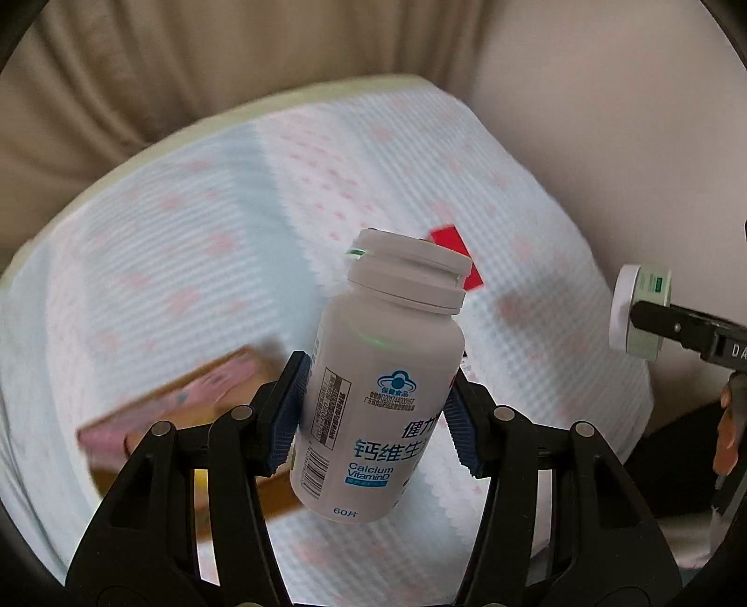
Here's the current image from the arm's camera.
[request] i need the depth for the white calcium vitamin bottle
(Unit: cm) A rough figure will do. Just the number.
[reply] 8
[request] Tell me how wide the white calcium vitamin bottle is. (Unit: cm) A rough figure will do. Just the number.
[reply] 5
